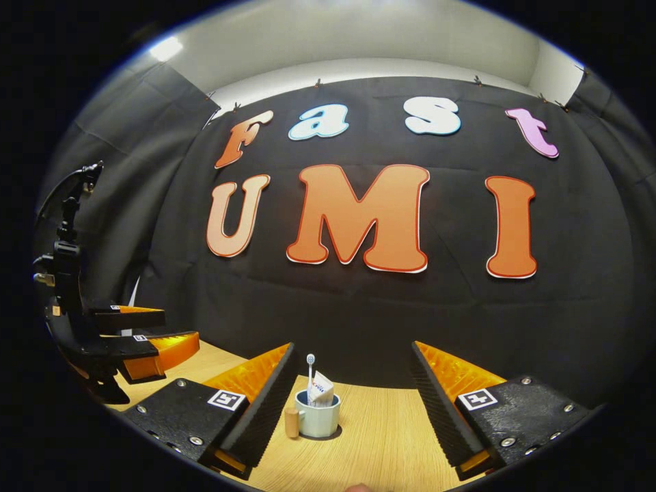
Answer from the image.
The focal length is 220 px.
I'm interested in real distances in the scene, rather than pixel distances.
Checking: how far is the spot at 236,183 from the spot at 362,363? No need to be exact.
~783 mm.
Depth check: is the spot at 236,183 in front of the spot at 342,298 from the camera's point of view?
No.
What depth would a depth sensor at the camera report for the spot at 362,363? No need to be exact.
~472 mm.
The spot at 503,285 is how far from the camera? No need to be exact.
~372 mm.
